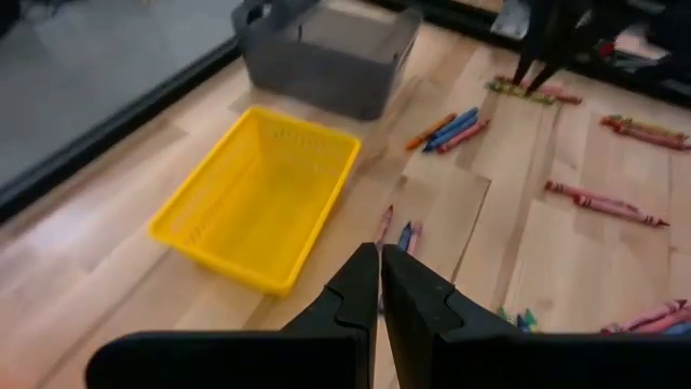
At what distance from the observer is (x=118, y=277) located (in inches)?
11.00

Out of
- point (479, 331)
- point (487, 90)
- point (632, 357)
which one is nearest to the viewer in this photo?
point (632, 357)

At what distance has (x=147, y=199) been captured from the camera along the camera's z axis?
0.325 meters

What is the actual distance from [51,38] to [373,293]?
2.612 metres

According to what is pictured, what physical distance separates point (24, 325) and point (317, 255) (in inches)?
8.67

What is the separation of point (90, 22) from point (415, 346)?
2.696m

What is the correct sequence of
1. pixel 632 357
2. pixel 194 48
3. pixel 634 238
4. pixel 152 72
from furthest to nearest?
pixel 194 48
pixel 152 72
pixel 634 238
pixel 632 357

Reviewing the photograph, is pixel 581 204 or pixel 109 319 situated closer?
pixel 109 319

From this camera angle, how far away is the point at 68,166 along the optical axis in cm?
32.8

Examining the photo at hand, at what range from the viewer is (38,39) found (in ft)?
6.184

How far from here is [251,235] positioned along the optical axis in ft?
1.013

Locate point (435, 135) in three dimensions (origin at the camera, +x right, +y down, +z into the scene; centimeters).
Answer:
(10.0, -7.1, 40.1)

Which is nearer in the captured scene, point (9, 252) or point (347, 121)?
point (9, 252)

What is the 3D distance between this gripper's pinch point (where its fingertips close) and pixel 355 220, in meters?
0.220

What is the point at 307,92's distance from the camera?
1.349 ft

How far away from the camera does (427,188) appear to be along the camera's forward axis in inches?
14.17

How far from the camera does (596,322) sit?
0.941ft

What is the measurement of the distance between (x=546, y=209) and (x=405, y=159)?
15.3 centimetres

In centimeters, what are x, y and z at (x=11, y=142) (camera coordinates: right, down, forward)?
(-140.0, -23.1, 143.9)

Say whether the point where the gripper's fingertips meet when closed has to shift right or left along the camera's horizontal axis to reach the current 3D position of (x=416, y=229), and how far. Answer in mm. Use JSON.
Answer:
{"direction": "right", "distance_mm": 52}

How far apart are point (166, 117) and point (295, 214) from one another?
200 millimetres

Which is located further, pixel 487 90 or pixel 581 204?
pixel 487 90

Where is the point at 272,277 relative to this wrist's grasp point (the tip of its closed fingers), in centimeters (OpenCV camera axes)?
(-7.2, 4.6, 17.6)

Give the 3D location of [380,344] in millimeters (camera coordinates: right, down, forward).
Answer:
(24, 111, 264)

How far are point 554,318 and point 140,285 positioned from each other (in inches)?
13.27

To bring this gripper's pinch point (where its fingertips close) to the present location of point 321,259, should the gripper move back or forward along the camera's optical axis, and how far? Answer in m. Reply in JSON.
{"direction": "forward", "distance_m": 0.193}

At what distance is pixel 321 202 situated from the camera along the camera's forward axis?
0.336 m
